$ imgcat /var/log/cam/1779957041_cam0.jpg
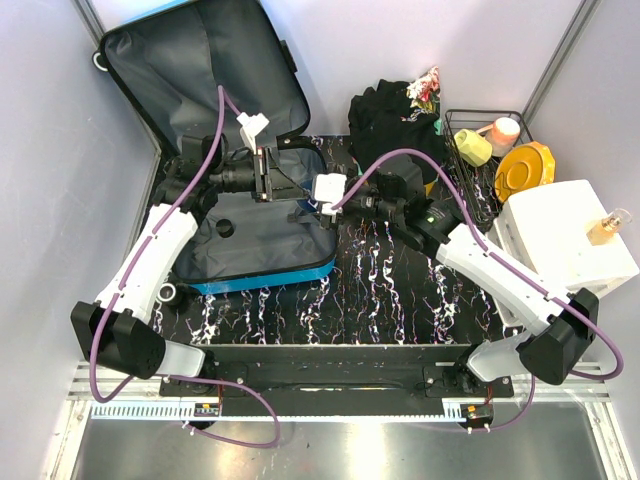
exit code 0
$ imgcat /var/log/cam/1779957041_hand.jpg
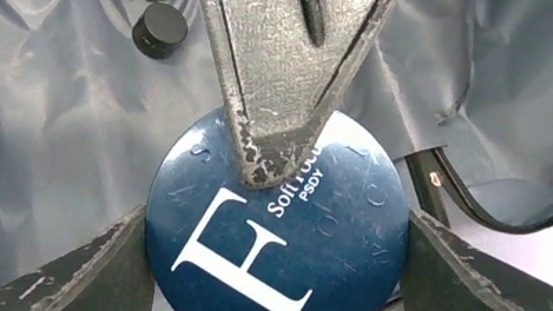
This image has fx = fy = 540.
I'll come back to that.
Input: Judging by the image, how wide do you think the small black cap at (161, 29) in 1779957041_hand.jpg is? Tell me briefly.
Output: Best guess: 1.7in.
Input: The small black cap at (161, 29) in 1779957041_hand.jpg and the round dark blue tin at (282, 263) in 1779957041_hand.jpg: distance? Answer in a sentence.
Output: They're about 16.9in apart.
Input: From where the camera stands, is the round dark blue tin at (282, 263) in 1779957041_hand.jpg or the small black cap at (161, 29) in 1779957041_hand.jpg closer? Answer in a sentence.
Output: The round dark blue tin is nearer.
